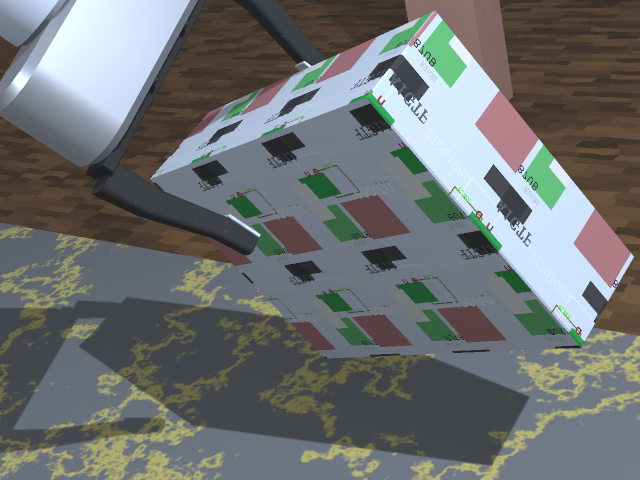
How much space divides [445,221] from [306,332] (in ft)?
0.693

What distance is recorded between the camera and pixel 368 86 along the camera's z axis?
0.497 metres

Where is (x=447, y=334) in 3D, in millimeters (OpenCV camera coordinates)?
(68, 51, 607)

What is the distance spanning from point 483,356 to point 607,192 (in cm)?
168.1

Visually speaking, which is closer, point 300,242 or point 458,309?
point 458,309

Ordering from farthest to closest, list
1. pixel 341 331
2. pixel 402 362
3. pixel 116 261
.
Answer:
pixel 116 261, pixel 402 362, pixel 341 331

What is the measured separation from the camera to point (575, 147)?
2.549m

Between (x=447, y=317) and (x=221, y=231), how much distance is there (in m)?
0.127

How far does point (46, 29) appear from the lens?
1.678ft

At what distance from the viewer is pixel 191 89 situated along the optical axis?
351.3cm

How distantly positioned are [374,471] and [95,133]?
26.1cm

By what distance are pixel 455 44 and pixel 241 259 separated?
0.226 metres

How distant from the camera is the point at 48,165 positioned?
318.8 cm

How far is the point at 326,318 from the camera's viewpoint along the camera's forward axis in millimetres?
681

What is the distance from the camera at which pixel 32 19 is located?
0.510 m

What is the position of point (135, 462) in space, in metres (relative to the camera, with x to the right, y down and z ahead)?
(-0.115, 0.139, 0.707)

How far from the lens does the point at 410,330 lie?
2.063ft

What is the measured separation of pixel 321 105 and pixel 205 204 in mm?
152

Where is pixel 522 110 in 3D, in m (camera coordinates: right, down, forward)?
(0.501, -0.320, 2.802)

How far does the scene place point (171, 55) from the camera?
0.552 meters

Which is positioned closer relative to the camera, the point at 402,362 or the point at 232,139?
the point at 232,139

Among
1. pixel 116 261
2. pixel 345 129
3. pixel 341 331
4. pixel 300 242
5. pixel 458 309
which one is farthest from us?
pixel 116 261
